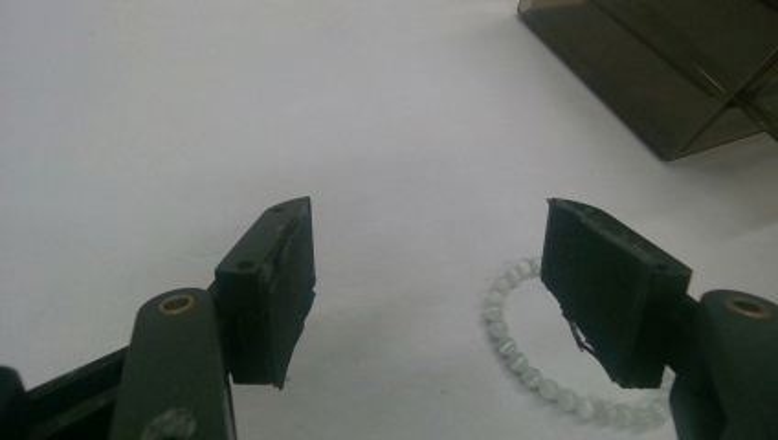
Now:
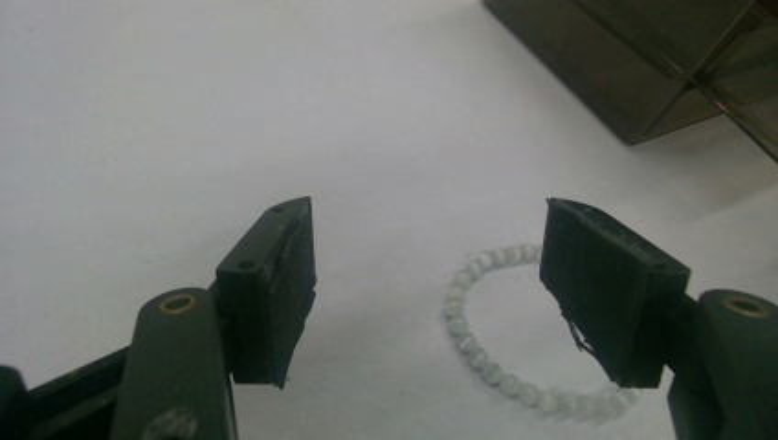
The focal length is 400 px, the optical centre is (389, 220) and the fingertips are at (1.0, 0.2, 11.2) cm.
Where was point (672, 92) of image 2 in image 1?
[712, 110]
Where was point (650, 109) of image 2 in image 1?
[689, 125]
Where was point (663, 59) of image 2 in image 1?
[704, 77]
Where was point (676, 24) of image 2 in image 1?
[719, 43]
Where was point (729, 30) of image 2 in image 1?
[775, 50]
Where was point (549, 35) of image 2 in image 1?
[586, 50]
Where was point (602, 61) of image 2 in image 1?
[640, 77]
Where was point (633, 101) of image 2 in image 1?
[671, 118]
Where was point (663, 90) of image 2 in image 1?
[703, 108]
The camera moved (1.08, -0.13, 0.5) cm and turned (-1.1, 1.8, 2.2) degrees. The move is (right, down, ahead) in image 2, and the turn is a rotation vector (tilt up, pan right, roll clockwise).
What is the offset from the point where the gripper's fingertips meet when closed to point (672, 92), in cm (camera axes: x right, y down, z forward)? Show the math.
Match in image 1: (712, 110)
Lens distortion: small
Corrected for the turn = (712, 110) rotated by (1.1, -1.8, -2.2) degrees = (689, 93)
Shift in x = 689 - 672 = 17 px
Pixels from centre = 689 - 389 = 300 px
Depth = (focal length × move right - pixels from centre × move ahead) / shift = (400 × 1.08 - 300 × 0.5) / 17 = (432 - 150) / 17 = 282 / 17 = 16.6 cm
Right of the camera ≈ 11.9 cm
Down from the camera ≈ -5.4 cm
Offset = (right, down, depth) - fingertips = (11.9, -5.4, 16.6) - (1.0, 0.2, 11.2) = (10.9, -5.6, 5.4) cm
Is that point where the fingertips would close? no
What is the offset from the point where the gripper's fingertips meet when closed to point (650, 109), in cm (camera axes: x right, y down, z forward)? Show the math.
Match in image 1: (689, 125)
Lens distortion: small, but the point shifts too little to triangulate reliably
Estimated depth ≈ 16.9 cm
Right of the camera ≈ 11.2 cm
Down from the camera ≈ -4.8 cm
Offset = (right, down, depth) - fingertips = (11.2, -4.8, 16.9) - (1.0, 0.2, 11.2) = (10.2, -5.0, 5.7) cm
Is that point where the fingertips would close? no
